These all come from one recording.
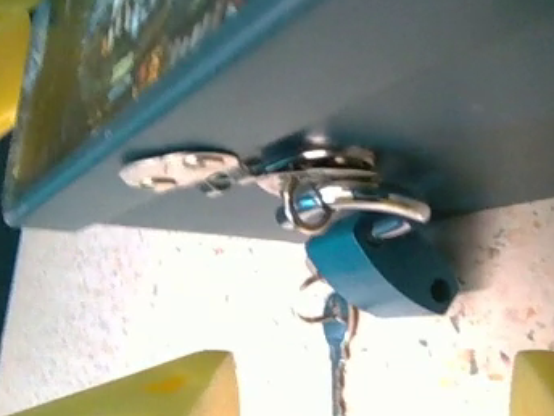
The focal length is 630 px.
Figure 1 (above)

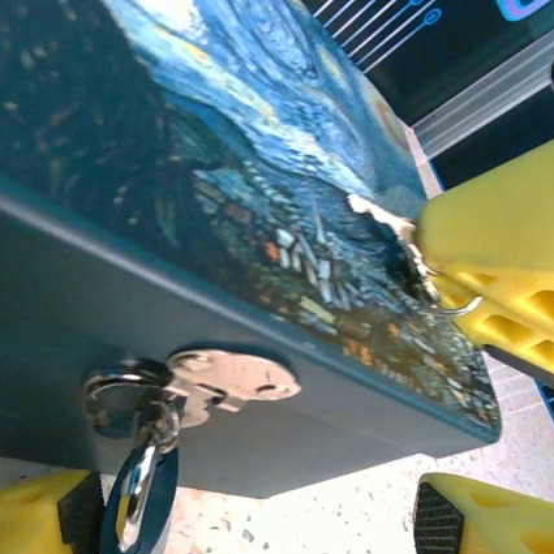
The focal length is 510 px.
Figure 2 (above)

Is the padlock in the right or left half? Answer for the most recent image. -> Left.
